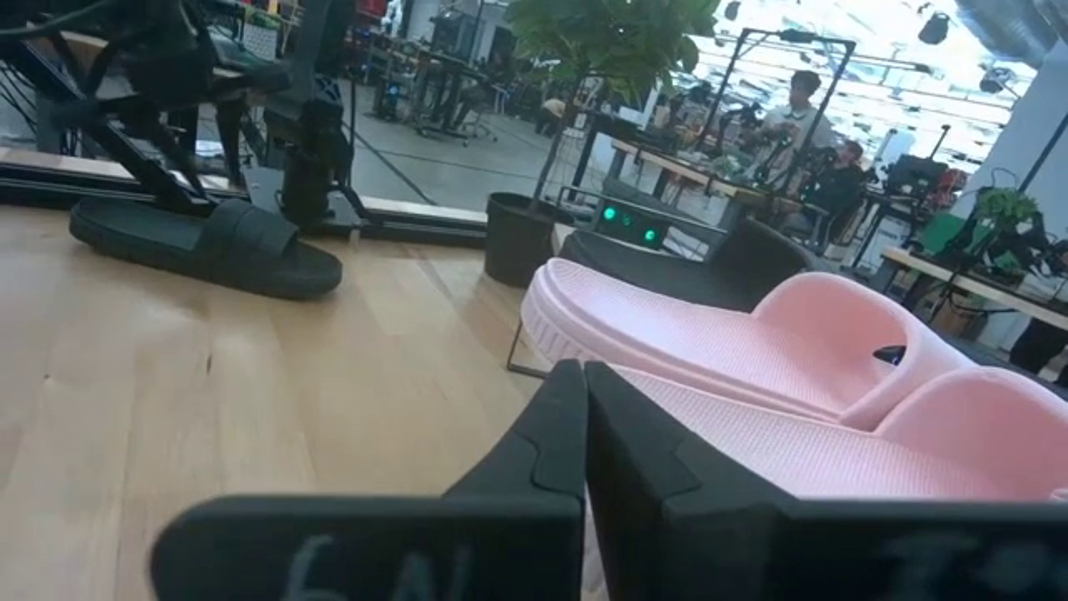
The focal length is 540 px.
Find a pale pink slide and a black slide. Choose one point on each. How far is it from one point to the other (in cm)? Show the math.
Pale pink slide: at (780, 358), depth ~ 25.2 cm
Black slide: at (236, 249), depth ~ 48.7 cm
Difference across the image ~ 39.2 cm
Depth difference = 48.7 - 25.2 = 23.5 cm
Distance = sqrt(difference across the image**2 + depth difference**2) = sqrt(39.2**2 + 23.5**2) = 45.7 cm
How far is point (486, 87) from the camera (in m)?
4.695
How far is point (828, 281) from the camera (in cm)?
26.3
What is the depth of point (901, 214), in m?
3.359
